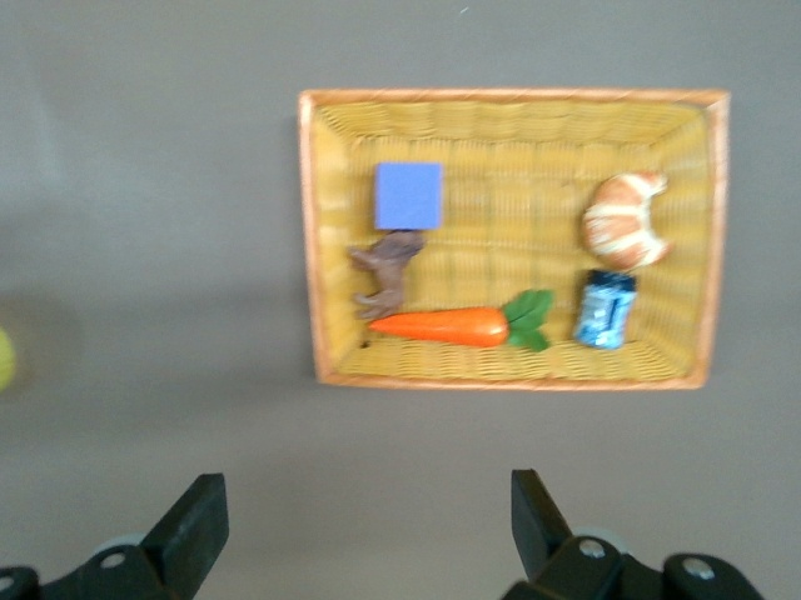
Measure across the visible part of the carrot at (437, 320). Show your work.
Physical span ≈ 18.0 cm
Opposite edges: (374, 320), (542, 320)
Span in pixels = 542 − 374 = 168 px
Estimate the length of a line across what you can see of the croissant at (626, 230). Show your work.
Physical span ≈ 9.5 cm
Opposite edges: (622, 174), (629, 269)
Span in pixels = √((629 − 622)² + (269 − 174)²) = 95 px
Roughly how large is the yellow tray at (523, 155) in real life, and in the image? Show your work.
Physical span ≈ 40.0 cm
Opposite edges: (306, 239), (722, 239)
Span in pixels = 722 − 306 = 416 px
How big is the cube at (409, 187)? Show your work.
Physical span ≈ 6.2 cm
Opposite edges: (409, 163), (409, 229)
Span in pixels = 229 − 163 = 66 px
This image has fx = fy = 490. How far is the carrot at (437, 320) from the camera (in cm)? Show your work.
Depth = focal length × physical span ÷ span in pixels = 490 × 18.0 ÷ 168 = 52.5 cm
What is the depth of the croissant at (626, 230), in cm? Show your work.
Depth = focal length × physical span ÷ span in pixels = 490 × 9.5 ÷ 95 = 49.0 cm
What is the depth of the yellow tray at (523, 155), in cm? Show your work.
Depth = focal length × physical span ÷ span in pixels = 490 × 40.0 ÷ 416 = 47.1 cm
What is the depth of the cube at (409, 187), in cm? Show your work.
Depth = focal length × physical span ÷ span in pixels = 490 × 6.2 ÷ 66 = 46.0 cm
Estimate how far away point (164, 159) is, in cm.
51.8
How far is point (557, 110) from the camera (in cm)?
45.0
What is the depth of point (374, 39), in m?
0.492
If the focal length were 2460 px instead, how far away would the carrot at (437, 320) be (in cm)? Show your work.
Depth = focal length × physical span ÷ span in pixels = 2460 × 18.0 ÷ 168 = 263.6 cm
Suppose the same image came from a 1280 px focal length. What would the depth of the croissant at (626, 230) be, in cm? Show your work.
Depth = focal length × physical span ÷ span in pixels = 1280 × 9.5 ÷ 95 = 128.0 cm
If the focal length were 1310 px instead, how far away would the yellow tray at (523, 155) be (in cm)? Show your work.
Depth = focal length × physical span ÷ span in pixels = 1310 × 40.0 ÷ 416 = 126.0 cm
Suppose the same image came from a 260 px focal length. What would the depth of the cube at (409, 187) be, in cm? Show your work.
Depth = focal length × physical span ÷ span in pixels = 260 × 6.2 ÷ 66 = 24.4 cm
